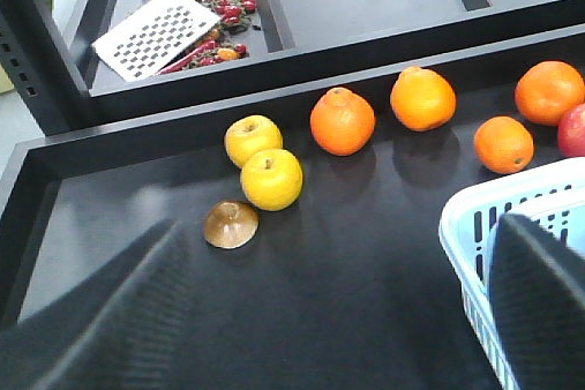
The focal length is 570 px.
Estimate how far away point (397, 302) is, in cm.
63.3
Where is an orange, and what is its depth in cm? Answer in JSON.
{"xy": [552, 89], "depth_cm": 77.0}
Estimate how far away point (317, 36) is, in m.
1.092
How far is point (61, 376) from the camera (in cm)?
6.5
